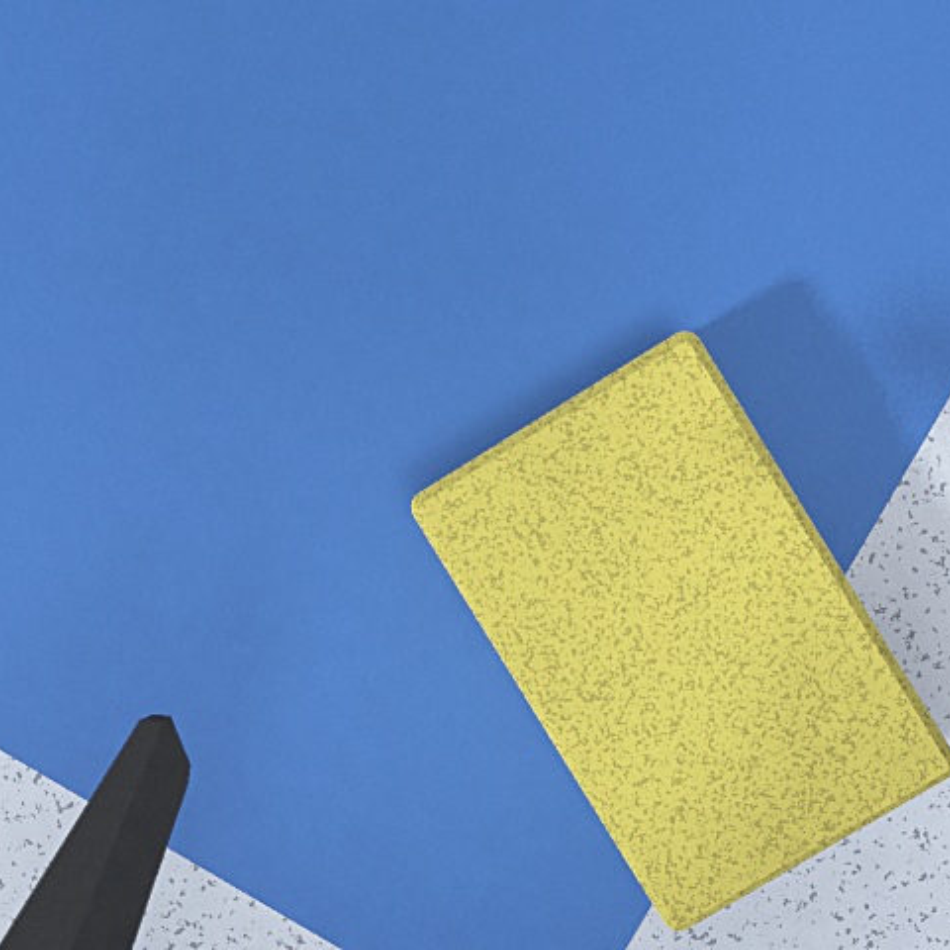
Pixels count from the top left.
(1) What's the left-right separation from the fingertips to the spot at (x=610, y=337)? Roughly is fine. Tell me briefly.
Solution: Should be 2 millimetres to the left.
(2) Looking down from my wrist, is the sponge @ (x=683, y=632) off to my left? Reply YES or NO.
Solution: NO.
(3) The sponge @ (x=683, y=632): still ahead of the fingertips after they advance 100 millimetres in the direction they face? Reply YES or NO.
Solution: NO.
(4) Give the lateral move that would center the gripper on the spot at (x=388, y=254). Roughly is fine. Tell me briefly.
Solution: Estimate: 46 millimetres to the left.
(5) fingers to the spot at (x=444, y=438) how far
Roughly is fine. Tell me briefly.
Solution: That's about 107 millimetres.
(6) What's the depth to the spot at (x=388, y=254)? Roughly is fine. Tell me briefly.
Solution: Maybe 216 millimetres.
